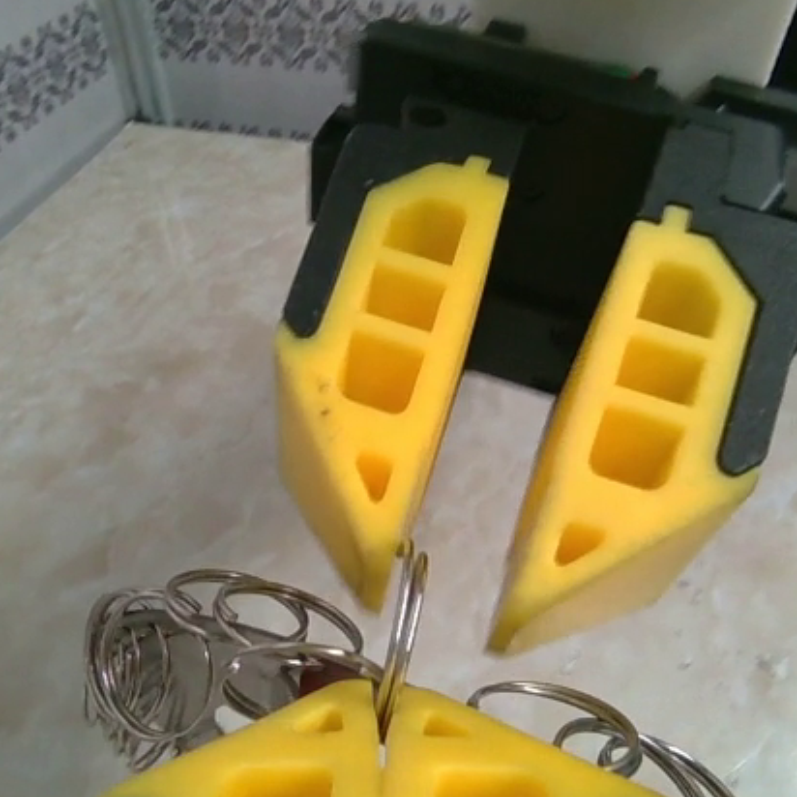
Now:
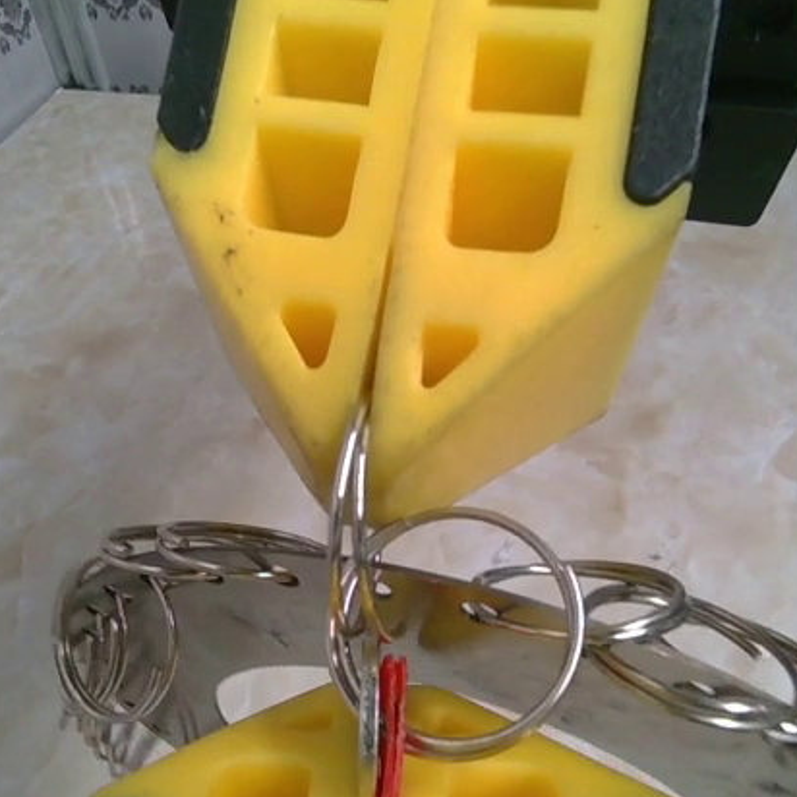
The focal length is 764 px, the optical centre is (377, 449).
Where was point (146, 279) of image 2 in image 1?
[215, 307]
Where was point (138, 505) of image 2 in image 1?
[213, 515]
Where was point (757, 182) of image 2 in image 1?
moved
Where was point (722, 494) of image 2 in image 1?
[745, 530]
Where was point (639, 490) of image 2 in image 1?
hidden
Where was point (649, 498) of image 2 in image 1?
hidden
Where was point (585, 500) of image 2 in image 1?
hidden
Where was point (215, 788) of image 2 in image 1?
on the gripper
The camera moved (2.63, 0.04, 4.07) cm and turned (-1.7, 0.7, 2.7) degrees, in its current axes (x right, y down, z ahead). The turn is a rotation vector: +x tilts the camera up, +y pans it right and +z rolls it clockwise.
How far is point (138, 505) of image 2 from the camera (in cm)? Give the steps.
Match in image 1: (213, 515)
Lens distortion: small
Without the rotation = (213, 515) rotated by (1.7, -0.7, -2.7) degrees = (206, 500)
Shift in x = 206 - 138 = 68 px
Pixels from centre = 206 - 377 = -171 px
Depth = (focal length · move right - pixels from centre · move ahead) / shift = (764 · 2.63 - (-171) · 4.07) / 68 = (2009.32 - (-695.97)) / 68 = 2705.29 / 68 = 39.8 cm
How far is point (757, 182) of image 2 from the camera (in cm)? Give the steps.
Match in image 1: it moved, so can't triangulate
Estimated depth ≈ 12.2 cm
